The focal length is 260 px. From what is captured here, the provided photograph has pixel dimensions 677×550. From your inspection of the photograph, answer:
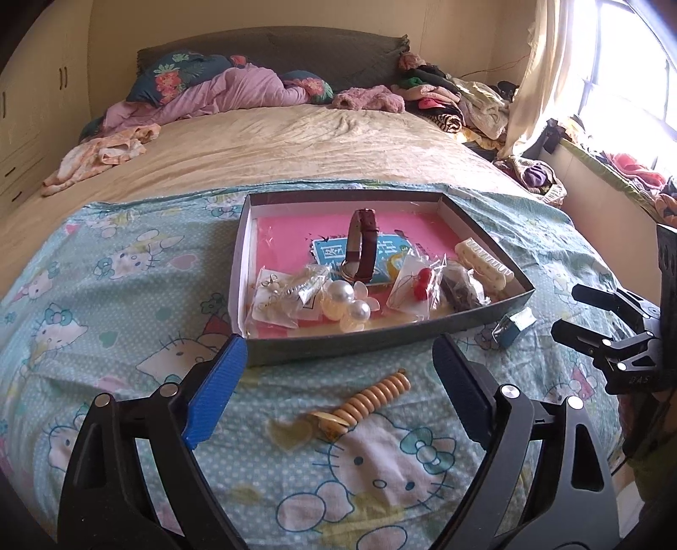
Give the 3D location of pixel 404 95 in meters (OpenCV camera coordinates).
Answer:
(0.458, -1.208, 1.477)

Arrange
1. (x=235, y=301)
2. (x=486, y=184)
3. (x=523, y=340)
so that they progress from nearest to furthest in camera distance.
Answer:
1. (x=235, y=301)
2. (x=523, y=340)
3. (x=486, y=184)

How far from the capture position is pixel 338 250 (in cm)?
29.9

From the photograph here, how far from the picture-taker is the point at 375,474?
13.6cm

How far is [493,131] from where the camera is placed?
52.61 inches

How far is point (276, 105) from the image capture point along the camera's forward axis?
3.817ft

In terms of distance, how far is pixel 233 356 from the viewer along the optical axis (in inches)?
3.75

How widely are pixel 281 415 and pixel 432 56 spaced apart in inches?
99.97

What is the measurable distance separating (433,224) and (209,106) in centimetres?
132.0

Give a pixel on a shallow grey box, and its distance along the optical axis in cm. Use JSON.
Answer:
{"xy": [339, 345], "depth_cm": 18.3}

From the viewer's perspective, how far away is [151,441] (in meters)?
0.04

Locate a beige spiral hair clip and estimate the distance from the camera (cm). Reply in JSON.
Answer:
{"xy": [372, 398], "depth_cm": 16.8}

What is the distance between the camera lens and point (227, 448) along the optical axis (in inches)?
5.33

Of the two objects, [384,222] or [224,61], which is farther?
[224,61]

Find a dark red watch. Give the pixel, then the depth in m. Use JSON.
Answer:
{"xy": [362, 250], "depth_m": 0.232}

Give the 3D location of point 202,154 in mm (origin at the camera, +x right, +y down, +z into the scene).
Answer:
(-345, -295, 553)

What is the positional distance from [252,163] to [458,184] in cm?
46.7

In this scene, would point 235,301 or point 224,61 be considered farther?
point 224,61

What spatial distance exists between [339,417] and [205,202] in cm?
36.2

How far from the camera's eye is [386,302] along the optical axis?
0.23 m
